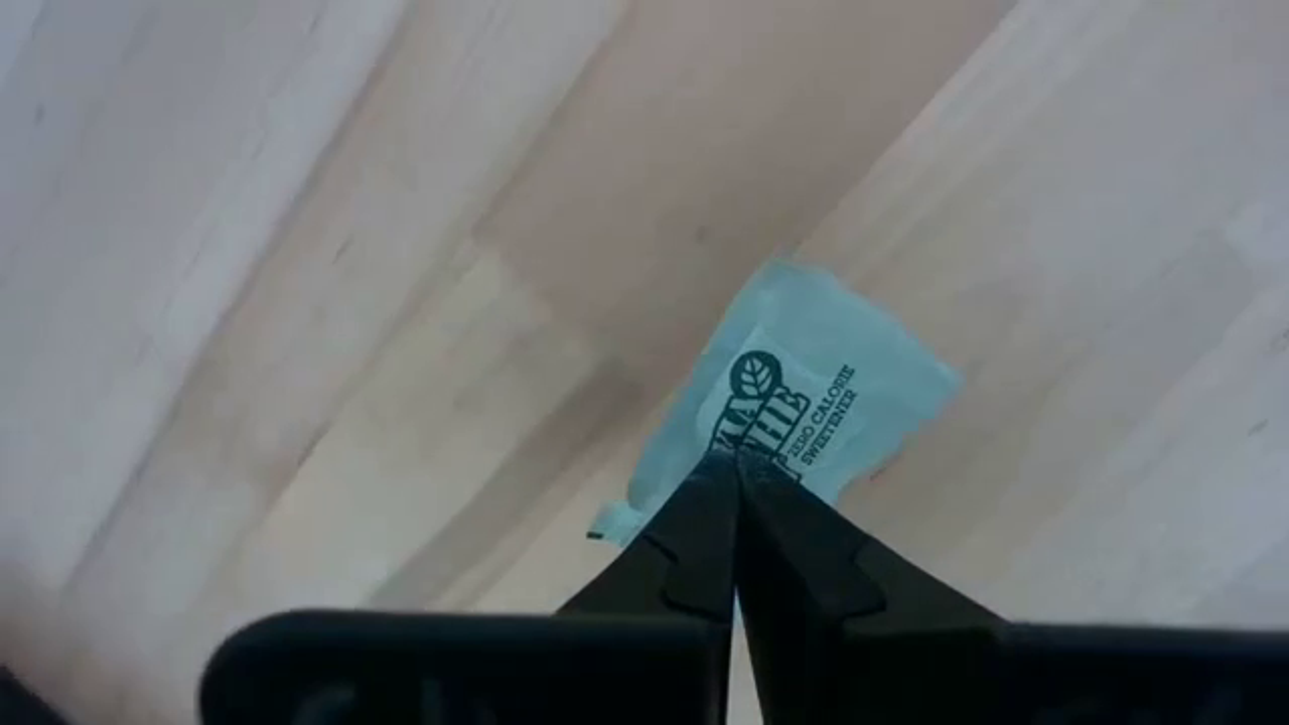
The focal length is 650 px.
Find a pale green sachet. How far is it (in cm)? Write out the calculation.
Pixel: (816, 381)
Edge pixels: (685, 387), (838, 492)
Apparent size = √((838 - 685)² + (492 - 387)²) = 186 px
Actual size ≈ 3.3 cm
Depth = focal length × actual size / apparent size = 650 × 3.3 / 186 = 11.5 cm
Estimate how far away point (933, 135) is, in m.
0.108
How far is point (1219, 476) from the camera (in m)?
0.111
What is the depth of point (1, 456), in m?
0.141
